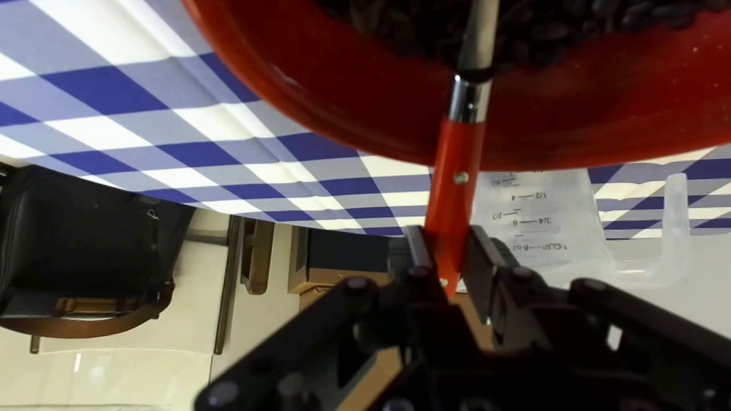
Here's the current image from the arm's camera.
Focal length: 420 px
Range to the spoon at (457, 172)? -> 5.5 inches from the camera.
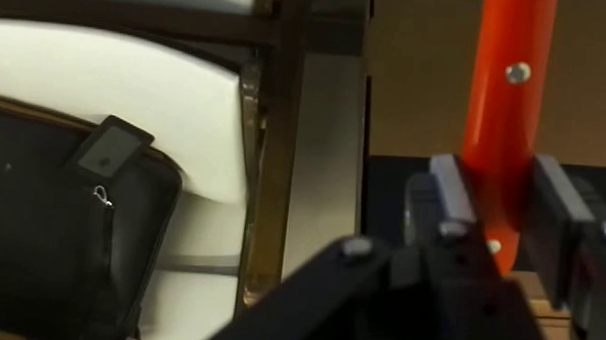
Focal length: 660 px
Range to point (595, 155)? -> 32.5 inches from the camera.
